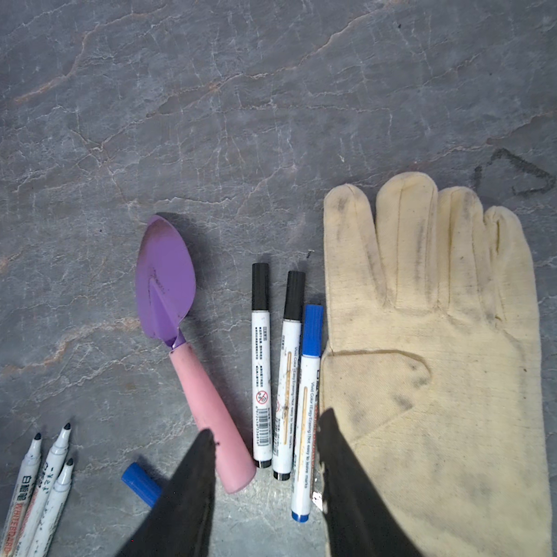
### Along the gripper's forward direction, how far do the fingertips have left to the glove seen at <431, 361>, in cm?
9 cm in the pointing direction.

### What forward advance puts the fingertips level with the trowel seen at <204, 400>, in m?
Around 0.10 m to go.

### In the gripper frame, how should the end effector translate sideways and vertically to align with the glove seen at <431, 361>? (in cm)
It's 11 cm to the right and 6 cm down in the gripper's frame.

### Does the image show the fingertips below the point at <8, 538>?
No.

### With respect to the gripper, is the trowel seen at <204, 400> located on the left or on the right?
Should be left.

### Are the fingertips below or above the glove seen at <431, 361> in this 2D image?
In the 2D image, the fingertips are below the glove seen at <431, 361>.

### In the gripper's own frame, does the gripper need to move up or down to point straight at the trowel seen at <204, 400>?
You'd move down.

